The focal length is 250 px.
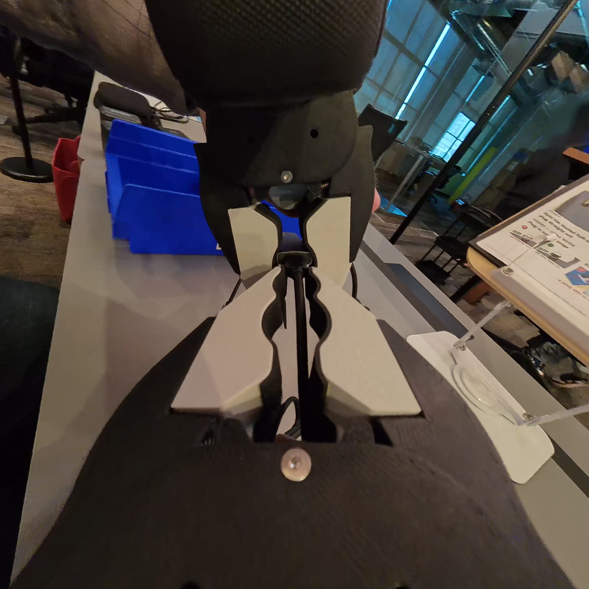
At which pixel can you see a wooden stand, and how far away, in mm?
(485,266), 362 mm

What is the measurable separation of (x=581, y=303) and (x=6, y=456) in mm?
634

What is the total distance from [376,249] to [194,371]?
703mm

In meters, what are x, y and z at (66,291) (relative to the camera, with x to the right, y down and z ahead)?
(-0.242, -0.003, 0.262)

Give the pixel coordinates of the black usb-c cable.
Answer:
[301,334]

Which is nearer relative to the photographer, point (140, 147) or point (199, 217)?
point (199, 217)

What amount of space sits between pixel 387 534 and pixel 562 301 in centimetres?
40.7

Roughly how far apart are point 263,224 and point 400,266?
62.2cm

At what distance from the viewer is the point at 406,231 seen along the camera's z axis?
3563 mm

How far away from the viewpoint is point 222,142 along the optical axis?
0.390 ft

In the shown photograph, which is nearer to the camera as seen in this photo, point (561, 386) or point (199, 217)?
point (199, 217)

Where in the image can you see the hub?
[291,244]

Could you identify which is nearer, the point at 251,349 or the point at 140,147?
the point at 251,349

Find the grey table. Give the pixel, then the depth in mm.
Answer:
[111, 318], 260 mm

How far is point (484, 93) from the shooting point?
182.04 inches

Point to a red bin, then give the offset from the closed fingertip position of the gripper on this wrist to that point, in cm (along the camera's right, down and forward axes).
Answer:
[65,178], offset (-100.2, -49.2, 92.9)

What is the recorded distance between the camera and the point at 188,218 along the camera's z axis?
1.067 ft

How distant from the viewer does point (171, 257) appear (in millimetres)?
361

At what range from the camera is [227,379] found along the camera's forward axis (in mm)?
71

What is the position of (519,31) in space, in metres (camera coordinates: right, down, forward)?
(2.579, -3.007, 2.828)

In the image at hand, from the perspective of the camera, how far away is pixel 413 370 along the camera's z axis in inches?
2.94

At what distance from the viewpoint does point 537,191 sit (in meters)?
1.670

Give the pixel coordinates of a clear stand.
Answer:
[484,398]
